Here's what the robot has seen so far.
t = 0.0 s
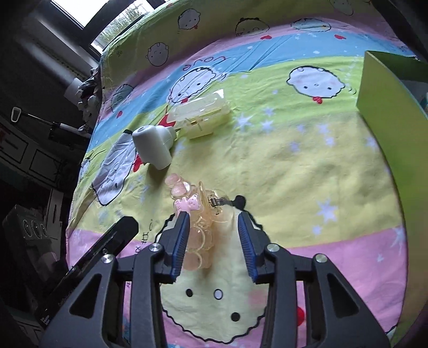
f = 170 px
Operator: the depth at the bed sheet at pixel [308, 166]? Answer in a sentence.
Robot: The scene depth at the bed sheet at pixel [308, 166] is 5.2 in.
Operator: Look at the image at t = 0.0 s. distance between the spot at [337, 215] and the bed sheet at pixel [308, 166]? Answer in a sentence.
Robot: The spot at [337, 215] and the bed sheet at pixel [308, 166] sit about 2.0 in from each other.
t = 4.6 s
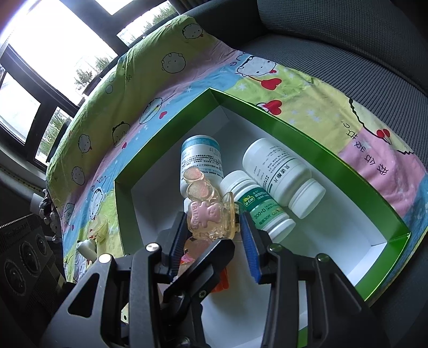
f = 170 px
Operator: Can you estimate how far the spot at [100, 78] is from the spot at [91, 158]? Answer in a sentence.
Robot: Taking depth into account, the spot at [91, 158] and the spot at [100, 78] are 35.1 in apart.
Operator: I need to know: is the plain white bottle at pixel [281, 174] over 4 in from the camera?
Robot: yes
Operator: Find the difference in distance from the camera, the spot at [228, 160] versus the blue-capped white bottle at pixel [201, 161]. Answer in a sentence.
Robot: Seen from the camera, the spot at [228, 160] lies further off than the blue-capped white bottle at pixel [201, 161] by about 1.7 in.
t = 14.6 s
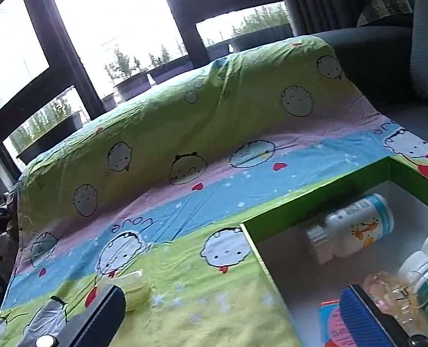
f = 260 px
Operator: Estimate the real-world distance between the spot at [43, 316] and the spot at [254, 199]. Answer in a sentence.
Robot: The Euclidean distance from the spot at [43, 316] to the spot at [254, 199] measures 17.4 in.
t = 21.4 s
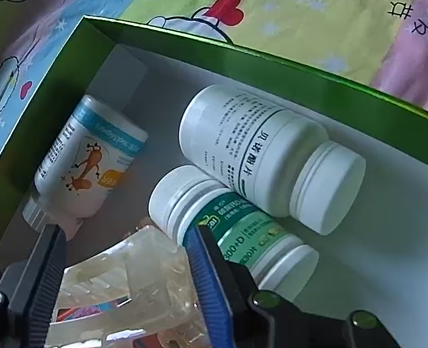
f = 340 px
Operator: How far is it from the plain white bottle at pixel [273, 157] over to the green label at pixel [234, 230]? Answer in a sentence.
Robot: The actual distance between the plain white bottle at pixel [273, 157] and the green label at pixel [234, 230] is close to 1.3 in.
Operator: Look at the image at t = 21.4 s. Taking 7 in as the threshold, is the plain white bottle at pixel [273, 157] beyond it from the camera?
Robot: no
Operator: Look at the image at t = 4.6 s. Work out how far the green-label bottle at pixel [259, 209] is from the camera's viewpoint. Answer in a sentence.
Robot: The photo places the green-label bottle at pixel [259, 209] at a depth of 5.3 in.
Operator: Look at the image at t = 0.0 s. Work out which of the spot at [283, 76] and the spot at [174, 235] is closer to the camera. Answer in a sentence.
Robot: Between the spot at [283, 76] and the spot at [174, 235], the one that comes first in depth is the spot at [174, 235].
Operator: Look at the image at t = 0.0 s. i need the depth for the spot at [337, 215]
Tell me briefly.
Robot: The depth of the spot at [337, 215] is 4.1 in.
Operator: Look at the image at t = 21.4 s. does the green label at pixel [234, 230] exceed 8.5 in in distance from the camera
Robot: no
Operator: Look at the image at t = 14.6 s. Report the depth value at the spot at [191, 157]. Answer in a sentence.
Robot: From the lens, the spot at [191, 157] is about 24.2 in away.
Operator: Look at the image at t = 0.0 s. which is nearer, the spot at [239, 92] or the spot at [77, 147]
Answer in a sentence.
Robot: Of the two, the spot at [239, 92] and the spot at [77, 147], the one nearest the camera is the spot at [239, 92].
